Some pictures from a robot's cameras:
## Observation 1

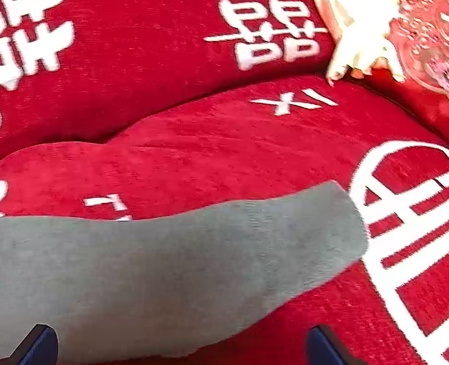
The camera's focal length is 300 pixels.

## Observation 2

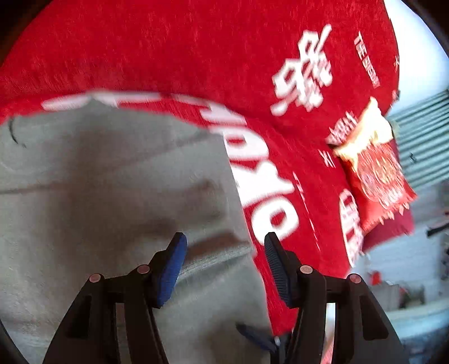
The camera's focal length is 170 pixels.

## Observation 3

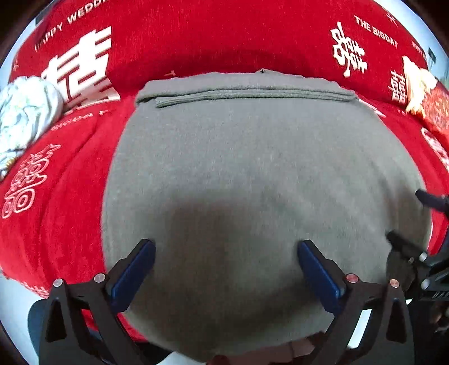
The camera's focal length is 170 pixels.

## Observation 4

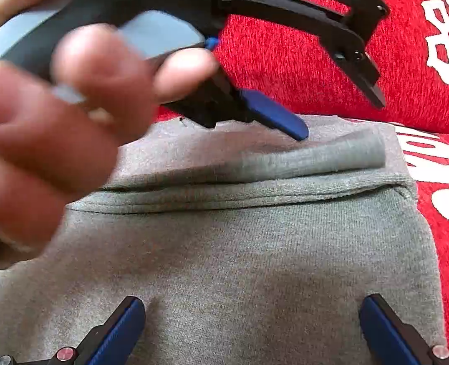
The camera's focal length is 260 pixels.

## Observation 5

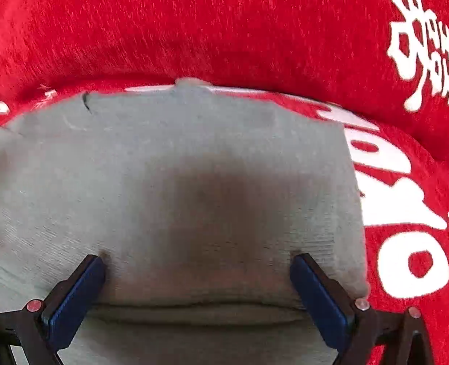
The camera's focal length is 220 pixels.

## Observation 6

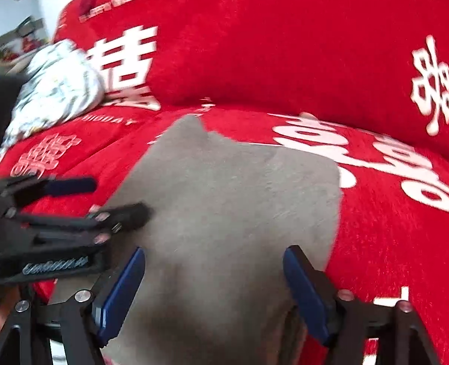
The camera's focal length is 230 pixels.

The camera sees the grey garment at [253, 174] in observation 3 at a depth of 12.6 centimeters.
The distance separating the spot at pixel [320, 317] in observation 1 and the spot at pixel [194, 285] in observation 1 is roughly 8.4 centimeters.
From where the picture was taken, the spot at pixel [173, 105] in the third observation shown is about 19.5 centimeters away.
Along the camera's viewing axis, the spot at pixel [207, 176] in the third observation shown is 12.7 centimeters out.
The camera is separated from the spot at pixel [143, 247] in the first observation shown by 20.7 centimeters.
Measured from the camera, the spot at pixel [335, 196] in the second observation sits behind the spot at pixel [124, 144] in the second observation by 31.8 centimeters.
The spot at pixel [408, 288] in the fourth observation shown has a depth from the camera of 9.4 centimeters.
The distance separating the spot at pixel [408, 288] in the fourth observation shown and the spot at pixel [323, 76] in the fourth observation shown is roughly 28.9 centimeters.
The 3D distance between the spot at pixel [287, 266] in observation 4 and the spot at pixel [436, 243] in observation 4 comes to 10.3 centimeters.
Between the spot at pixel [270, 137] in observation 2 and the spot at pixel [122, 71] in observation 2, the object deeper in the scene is the spot at pixel [270, 137] in observation 2.
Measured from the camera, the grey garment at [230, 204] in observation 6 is 18.4 centimeters away.
